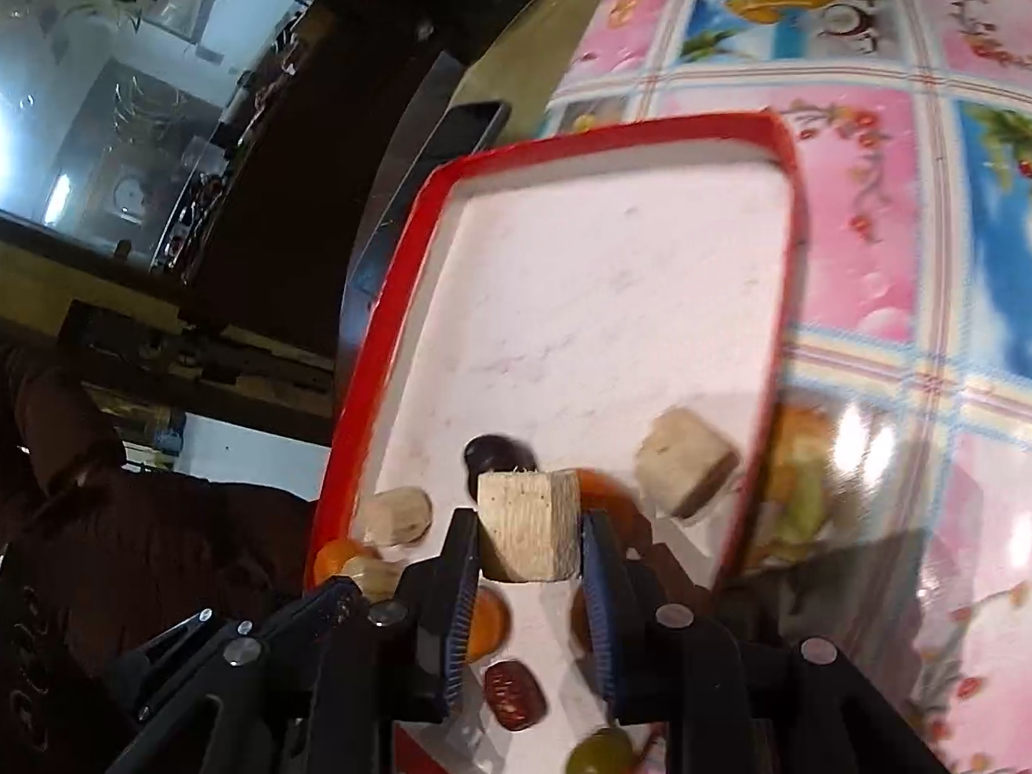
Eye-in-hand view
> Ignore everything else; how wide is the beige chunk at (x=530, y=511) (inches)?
1.0in
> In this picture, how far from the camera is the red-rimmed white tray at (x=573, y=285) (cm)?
20.8cm
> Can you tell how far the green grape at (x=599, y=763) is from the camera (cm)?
13.0cm
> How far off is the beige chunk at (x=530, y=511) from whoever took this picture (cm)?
11.7cm
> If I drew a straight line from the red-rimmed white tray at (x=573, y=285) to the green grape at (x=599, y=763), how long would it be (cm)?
19.2cm
